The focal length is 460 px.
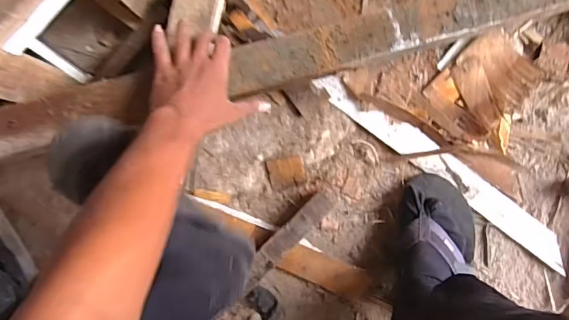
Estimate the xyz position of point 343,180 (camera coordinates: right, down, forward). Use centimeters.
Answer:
(9.4, 3.2, 70.5)

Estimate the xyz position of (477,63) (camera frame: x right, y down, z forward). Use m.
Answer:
(0.291, -0.145, 0.656)

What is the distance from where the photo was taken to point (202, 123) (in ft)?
1.71

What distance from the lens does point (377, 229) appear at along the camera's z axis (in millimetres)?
699

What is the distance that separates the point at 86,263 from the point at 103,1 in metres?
0.52

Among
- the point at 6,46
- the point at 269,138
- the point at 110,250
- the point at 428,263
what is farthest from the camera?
the point at 269,138

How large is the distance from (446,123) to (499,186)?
129mm

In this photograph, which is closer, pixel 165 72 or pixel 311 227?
pixel 165 72

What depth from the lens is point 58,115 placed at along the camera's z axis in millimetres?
604

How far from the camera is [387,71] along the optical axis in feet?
2.22

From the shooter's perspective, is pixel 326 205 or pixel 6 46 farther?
pixel 326 205

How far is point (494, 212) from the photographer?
0.67 metres

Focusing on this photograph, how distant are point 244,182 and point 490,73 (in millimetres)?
406

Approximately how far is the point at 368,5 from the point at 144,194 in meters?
0.47

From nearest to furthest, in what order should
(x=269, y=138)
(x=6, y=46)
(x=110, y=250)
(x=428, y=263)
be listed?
(x=110, y=250)
(x=6, y=46)
(x=428, y=263)
(x=269, y=138)

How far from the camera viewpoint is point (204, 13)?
0.64m

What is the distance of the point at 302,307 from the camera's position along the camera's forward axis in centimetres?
69.7

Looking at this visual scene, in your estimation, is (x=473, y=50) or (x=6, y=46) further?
(x=473, y=50)

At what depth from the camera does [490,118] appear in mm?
663

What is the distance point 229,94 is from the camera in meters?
0.59

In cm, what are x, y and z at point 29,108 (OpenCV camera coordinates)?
(-29.3, -6.2, 60.5)

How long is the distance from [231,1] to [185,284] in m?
0.42

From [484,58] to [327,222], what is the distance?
343 mm
